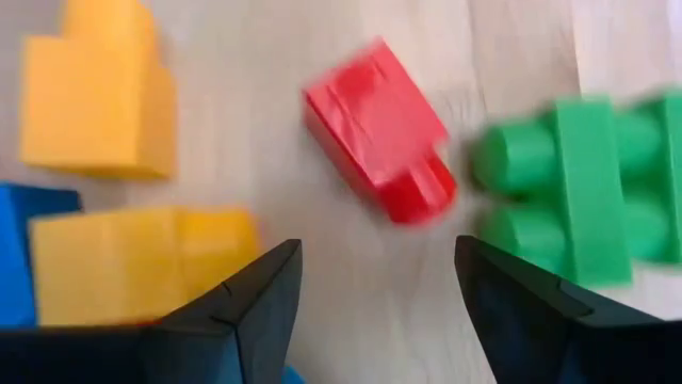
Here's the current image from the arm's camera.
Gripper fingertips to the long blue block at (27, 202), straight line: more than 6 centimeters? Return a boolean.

true

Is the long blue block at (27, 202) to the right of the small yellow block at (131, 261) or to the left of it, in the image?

left

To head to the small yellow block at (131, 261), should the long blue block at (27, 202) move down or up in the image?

down

